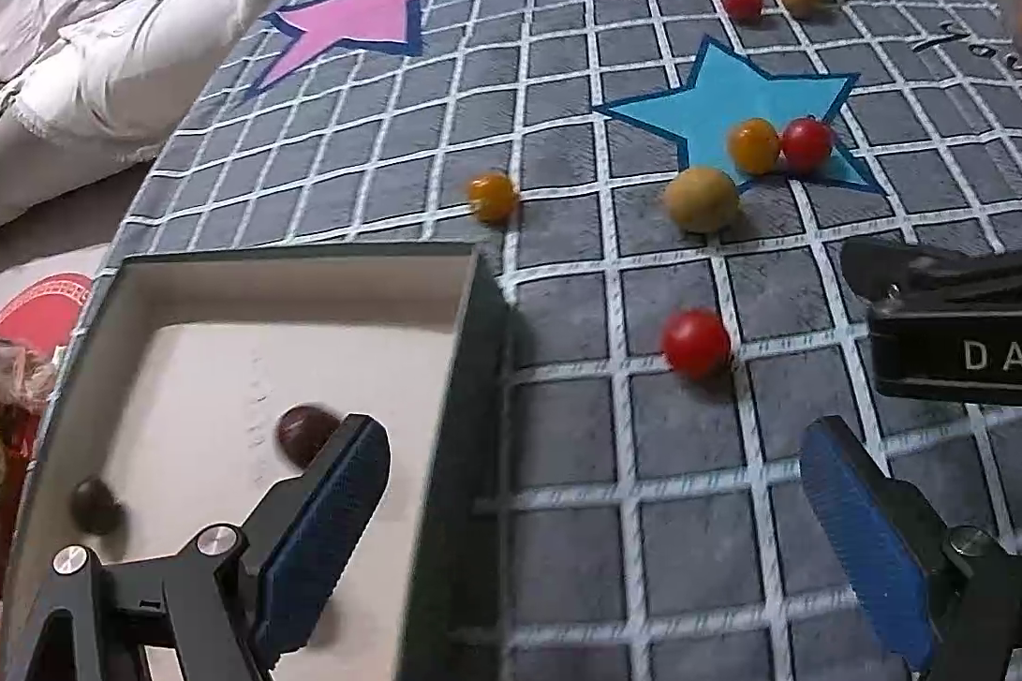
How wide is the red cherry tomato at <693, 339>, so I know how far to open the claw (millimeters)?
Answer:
Probably around 20 mm.
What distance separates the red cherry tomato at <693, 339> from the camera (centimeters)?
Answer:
The camera is 17.4 cm from the red cherry tomato at <693, 339>.
